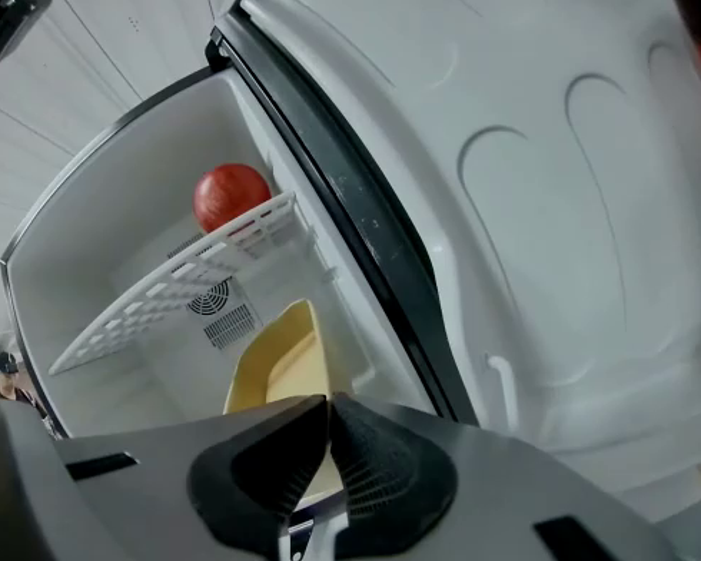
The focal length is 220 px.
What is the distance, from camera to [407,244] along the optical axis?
0.354 ft

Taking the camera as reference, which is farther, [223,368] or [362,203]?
[223,368]

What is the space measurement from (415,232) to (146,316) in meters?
0.314

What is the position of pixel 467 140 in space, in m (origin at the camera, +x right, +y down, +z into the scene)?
(0.054, -0.063, 0.084)

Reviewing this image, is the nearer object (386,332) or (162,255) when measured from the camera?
(386,332)

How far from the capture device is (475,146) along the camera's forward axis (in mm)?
83

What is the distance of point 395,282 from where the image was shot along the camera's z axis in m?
0.119

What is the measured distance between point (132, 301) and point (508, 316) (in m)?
0.282

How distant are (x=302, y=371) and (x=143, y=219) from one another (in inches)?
12.93

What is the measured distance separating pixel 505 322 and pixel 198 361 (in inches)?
16.59

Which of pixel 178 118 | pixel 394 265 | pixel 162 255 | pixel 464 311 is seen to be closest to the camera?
pixel 464 311

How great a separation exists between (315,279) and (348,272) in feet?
0.639

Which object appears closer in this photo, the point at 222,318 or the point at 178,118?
the point at 178,118

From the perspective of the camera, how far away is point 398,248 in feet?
0.359

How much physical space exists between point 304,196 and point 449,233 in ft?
0.366

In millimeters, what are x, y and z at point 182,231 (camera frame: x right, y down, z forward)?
(-291, -89, 308)

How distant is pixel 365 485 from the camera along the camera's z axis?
0.246ft

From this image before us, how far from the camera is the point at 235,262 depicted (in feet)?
0.784

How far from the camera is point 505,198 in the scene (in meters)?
0.085

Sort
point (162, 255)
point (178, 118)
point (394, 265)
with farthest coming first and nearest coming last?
point (162, 255), point (178, 118), point (394, 265)

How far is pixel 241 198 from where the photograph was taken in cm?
17.0

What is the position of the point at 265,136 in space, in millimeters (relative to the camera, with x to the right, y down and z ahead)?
(-70, -124, 156)

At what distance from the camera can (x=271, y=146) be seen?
158mm
